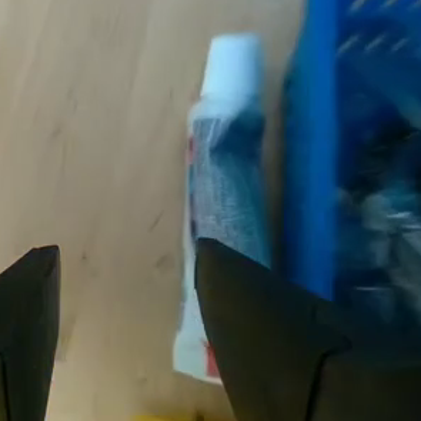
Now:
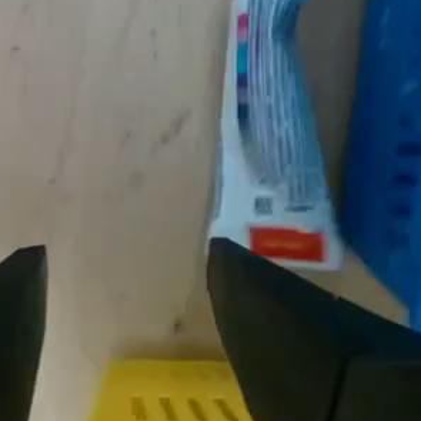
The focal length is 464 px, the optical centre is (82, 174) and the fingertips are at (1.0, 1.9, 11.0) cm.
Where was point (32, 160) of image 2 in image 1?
[62, 237]
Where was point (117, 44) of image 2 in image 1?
[150, 138]
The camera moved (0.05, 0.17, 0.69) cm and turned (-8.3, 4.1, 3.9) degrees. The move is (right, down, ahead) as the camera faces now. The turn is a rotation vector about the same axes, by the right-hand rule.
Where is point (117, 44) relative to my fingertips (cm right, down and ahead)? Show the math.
Same point in image 1: (150, 138)
Lens distortion: too large to triangulate
Depth ≈ 13.8 cm
Right of the camera = (x − centre x) × depth ÷ focal length = (117 − 82) × 13.8 ÷ 464 = 1.0 cm
Down from the camera = (y − centre y) × depth ÷ focal length = (44 − 174) × 13.8 ÷ 464 = -3.9 cm
From the fingertips = (right, down, depth) − fingertips = (1.0, -3.9, 13.8) − (1.0, 1.9, 11.0) = (0.0, -5.8, 2.8) cm
Is that point where the fingertips would close? no
